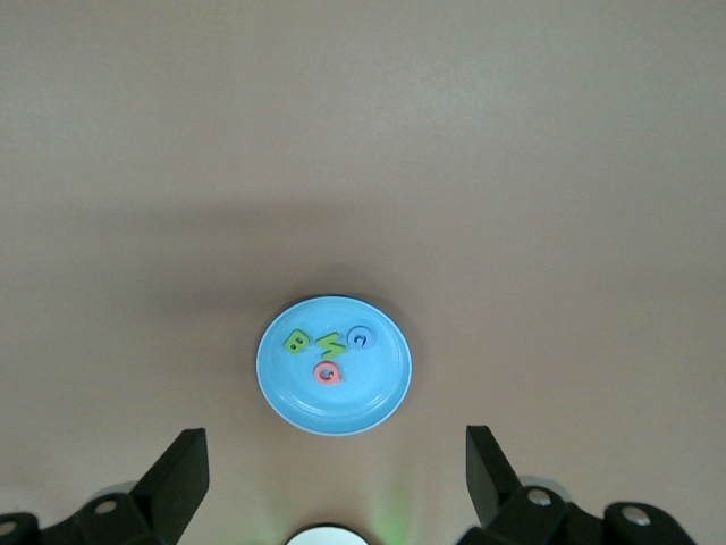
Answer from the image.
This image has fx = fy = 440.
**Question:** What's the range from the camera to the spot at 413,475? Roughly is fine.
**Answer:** ~0.63 m.

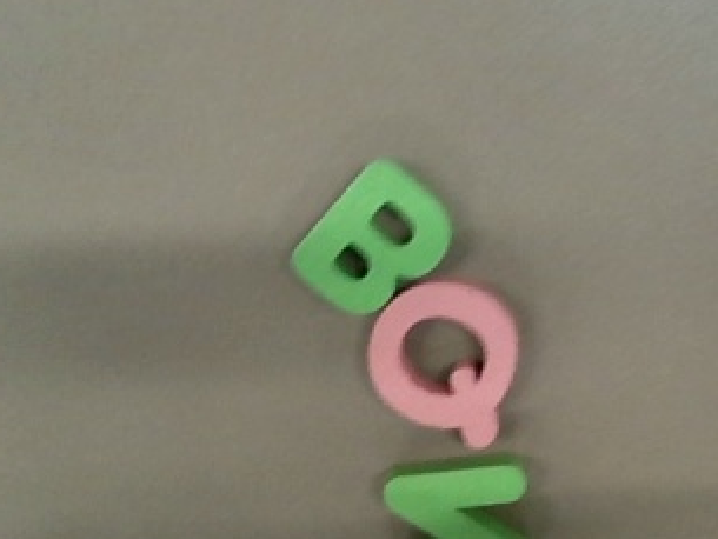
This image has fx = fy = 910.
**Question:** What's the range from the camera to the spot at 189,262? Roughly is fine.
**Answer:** ~0.21 m.

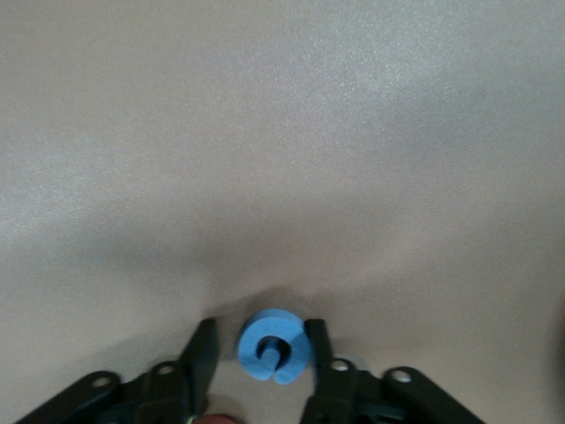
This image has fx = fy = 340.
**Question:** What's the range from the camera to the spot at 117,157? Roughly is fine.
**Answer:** ~0.15 m.

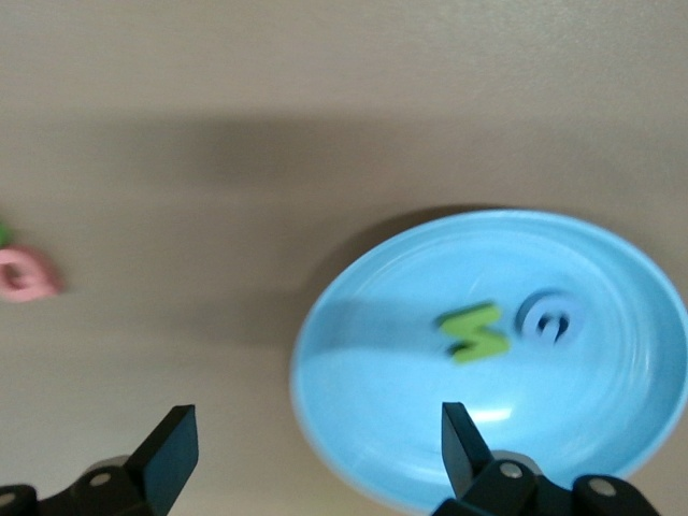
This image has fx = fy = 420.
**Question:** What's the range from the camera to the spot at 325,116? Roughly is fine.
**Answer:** ~0.19 m.

